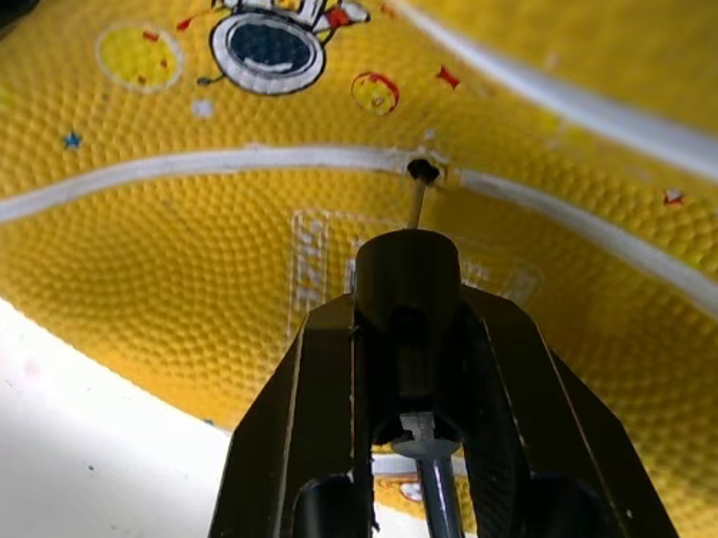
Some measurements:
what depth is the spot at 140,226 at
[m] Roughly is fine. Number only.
0.11

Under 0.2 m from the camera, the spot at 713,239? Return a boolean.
true

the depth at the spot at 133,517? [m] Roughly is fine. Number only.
0.20

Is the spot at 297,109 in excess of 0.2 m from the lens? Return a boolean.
false

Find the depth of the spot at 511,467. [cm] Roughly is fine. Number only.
6

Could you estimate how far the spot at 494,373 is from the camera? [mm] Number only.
72

